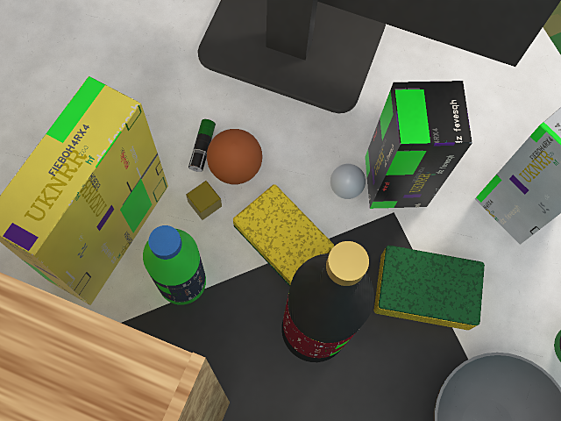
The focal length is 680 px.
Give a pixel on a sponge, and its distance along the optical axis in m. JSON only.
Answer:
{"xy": [429, 288], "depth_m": 0.766}

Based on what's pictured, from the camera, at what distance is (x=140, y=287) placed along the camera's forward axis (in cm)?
79.2

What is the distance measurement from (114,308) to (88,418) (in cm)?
42.3

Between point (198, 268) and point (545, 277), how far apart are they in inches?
16.39

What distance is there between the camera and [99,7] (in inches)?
36.05

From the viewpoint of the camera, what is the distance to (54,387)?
37.4 cm

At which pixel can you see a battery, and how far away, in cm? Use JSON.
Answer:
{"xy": [202, 146], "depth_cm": 83.4}

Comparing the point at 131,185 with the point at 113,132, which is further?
the point at 131,185

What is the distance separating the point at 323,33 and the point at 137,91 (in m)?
0.26

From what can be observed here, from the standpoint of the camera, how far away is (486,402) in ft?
2.49

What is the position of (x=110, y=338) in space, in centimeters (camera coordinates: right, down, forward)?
(-9.6, 7.2, 38.4)

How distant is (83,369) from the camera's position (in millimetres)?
378

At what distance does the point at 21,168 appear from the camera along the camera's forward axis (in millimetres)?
607

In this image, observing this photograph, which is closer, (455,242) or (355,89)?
(455,242)

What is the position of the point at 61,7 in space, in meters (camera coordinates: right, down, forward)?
(-0.294, -0.272, 0.913)

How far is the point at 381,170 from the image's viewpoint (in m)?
0.75

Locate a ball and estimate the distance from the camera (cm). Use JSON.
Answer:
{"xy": [347, 181], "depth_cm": 80.1}

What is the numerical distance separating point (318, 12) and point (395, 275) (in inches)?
14.84

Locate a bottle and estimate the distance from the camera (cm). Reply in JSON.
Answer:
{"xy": [328, 303], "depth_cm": 56.0}

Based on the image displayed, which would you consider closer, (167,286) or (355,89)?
(167,286)

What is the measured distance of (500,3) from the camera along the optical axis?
706mm
